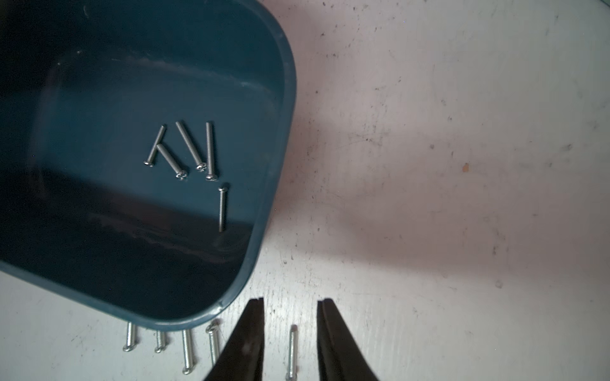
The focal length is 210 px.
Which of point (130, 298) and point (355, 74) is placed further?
point (355, 74)

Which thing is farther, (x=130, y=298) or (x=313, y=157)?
(x=313, y=157)

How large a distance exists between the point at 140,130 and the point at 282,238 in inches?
5.82

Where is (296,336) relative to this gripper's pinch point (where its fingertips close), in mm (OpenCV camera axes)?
(-1, 54, 68)

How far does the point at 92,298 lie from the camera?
109 mm

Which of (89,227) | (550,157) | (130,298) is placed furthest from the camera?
(89,227)

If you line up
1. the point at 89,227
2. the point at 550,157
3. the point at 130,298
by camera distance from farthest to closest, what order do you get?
the point at 89,227 > the point at 550,157 > the point at 130,298

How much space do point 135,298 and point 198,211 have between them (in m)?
0.069

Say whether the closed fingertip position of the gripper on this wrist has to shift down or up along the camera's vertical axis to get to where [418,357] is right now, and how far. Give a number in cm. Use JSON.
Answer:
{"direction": "down", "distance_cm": 6.2}

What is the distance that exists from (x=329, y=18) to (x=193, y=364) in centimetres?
28.0

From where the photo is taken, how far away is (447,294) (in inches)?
6.02

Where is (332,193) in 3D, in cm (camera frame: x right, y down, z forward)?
(2.6, 0.2, 16.2)

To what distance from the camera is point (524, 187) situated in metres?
0.149

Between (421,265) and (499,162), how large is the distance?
0.088 metres

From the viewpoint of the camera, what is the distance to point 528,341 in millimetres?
148

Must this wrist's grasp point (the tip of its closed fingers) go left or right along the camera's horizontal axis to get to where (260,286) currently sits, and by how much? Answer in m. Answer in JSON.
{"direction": "left", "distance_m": 0.029}

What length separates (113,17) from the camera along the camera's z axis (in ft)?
0.484

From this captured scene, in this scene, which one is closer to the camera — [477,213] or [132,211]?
[477,213]

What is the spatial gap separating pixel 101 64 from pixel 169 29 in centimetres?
9.5

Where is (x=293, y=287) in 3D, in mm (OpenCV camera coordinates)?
(-3, 70, 165)

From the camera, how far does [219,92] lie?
0.174 metres

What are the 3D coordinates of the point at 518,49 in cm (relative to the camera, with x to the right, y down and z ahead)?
(15.9, -9.4, 15.3)

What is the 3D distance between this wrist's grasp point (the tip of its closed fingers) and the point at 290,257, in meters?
0.070

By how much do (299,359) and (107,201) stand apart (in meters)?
0.200

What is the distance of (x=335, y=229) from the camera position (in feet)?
0.530

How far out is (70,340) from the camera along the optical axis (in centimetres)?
18.5

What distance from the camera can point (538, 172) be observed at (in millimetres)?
149
